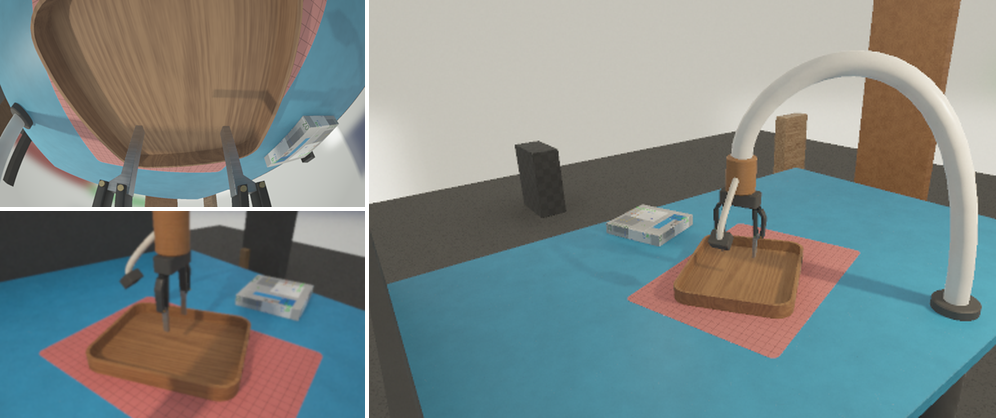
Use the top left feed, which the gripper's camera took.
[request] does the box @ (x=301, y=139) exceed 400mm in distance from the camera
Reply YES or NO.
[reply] NO.
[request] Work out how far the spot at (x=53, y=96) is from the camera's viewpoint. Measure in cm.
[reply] 16.0cm.
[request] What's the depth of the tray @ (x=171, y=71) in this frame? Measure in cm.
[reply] 14.0cm.
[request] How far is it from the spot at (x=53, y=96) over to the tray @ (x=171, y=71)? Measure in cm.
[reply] 21.1cm.
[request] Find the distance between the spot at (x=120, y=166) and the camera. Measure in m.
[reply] 0.340m.
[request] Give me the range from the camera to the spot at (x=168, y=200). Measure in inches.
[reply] 49.7in.
